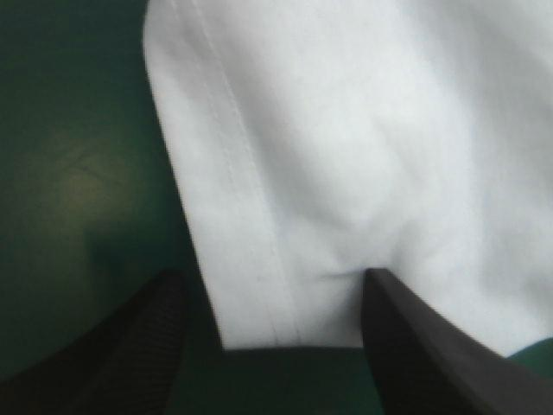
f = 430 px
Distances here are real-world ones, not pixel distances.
1. Between the point at x=489, y=259 and the point at x=445, y=171, how far is it?
3.1 cm
2. is the point at x=487, y=121 further away than 20 cm from cam
True or false?
false
3. Say the depth of the point at x=399, y=303.
9.5 cm
4. Camera-to-point at x=149, y=240 range?
11.9 cm
5. What's the depth to the point at x=177, y=173?
10.9 cm
6. The point at x=445, y=171 is how far from the camera?
11.9 cm
7. How far back from the lens is the point at x=489, y=259?
12.6 cm
8. Guess how far the point at x=182, y=95 is from the lens.
10.7 cm
